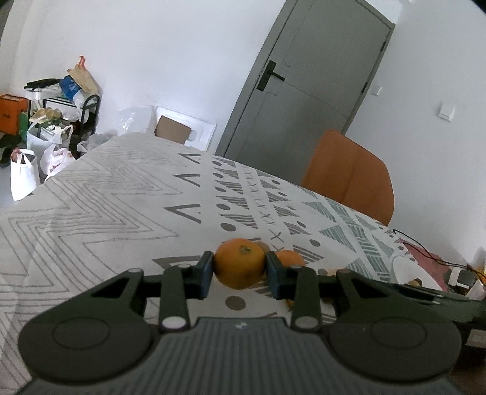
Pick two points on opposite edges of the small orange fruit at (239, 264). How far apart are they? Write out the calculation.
Real span ≈ 3.2 cm
Edge pixels: (239, 238), (239, 289)
Span in the image = 289 - 238 = 51 px
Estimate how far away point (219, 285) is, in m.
0.19
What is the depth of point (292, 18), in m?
1.16
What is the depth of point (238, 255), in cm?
13.1
